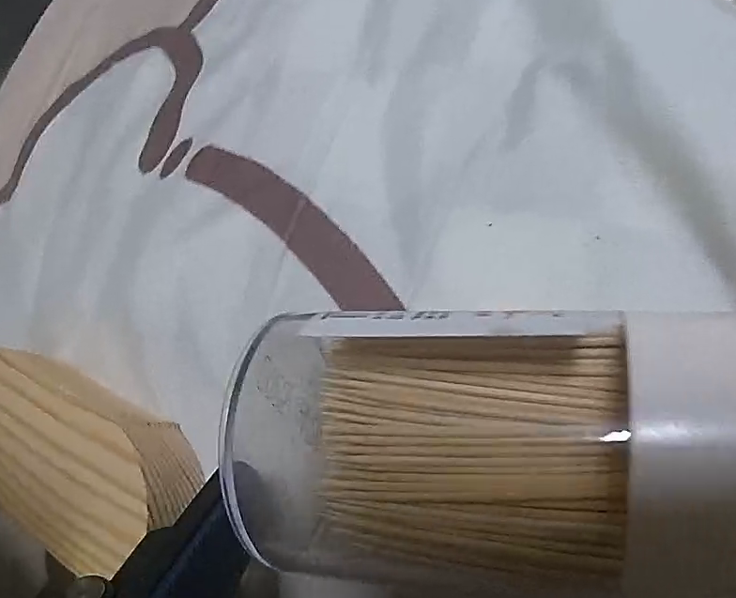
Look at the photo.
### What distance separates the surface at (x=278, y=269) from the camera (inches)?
The camera is 5.5 in from the surface at (x=278, y=269).

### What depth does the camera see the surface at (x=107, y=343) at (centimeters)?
Roughly 15.5 cm from the viewpoint.

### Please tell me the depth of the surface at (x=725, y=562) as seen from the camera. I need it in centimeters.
It's roughly 6.5 cm from the lens.

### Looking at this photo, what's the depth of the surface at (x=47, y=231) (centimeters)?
18.7 cm or so.

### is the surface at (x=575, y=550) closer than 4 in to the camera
Yes

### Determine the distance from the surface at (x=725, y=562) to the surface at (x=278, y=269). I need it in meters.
About 0.112 m.

